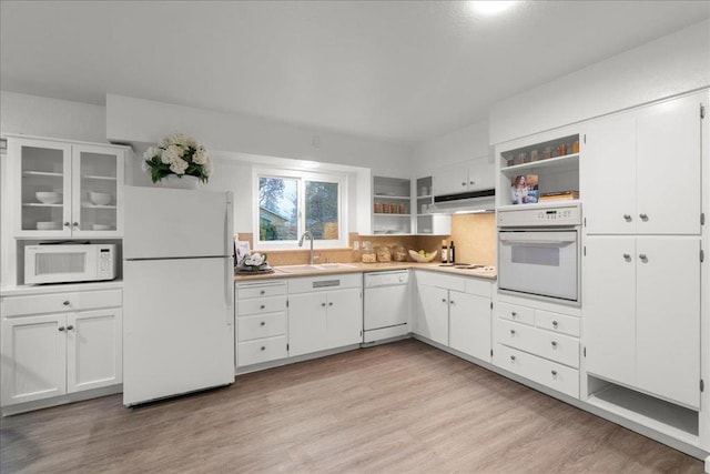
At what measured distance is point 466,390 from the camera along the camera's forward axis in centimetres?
273

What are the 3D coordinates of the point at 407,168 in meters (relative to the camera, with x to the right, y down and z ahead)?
(0.71, -0.92, 4.50)

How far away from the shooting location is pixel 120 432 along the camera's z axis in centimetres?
219

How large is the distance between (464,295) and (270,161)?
8.13 ft

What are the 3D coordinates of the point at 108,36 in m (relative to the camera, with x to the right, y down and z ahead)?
(-1.44, -1.17, 1.96)

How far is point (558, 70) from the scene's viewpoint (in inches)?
93.7

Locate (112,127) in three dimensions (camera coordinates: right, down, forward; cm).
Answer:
(-199, -90, 274)

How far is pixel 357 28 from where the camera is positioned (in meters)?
1.88

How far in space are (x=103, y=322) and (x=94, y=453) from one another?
1010mm

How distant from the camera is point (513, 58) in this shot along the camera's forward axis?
2.22 metres

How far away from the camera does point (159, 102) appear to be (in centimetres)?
290

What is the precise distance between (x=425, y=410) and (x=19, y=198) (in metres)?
3.44

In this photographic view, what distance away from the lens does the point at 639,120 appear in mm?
2072

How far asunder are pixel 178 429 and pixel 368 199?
2987 mm

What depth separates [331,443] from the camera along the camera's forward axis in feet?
6.77

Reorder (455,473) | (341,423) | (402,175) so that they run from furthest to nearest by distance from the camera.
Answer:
(402,175) > (341,423) > (455,473)

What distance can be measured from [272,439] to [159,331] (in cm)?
122

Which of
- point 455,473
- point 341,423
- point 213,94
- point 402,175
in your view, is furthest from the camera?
point 402,175

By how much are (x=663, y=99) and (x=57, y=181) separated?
169 inches

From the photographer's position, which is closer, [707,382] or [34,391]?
[707,382]

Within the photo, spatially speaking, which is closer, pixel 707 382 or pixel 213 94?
pixel 707 382

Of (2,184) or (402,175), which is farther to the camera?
(402,175)

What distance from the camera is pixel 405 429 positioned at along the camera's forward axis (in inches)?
86.7
